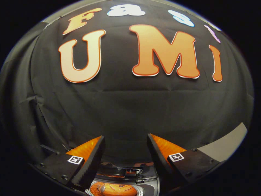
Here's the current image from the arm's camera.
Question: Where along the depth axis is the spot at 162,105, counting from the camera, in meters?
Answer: 0.437 meters

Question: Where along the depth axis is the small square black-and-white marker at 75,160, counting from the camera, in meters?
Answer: 0.054 meters

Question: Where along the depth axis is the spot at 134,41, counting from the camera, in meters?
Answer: 0.340 meters

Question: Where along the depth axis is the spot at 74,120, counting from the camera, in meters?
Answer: 0.520 meters

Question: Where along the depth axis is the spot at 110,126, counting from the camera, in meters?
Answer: 0.499 meters

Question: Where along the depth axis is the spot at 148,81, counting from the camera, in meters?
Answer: 0.402 meters

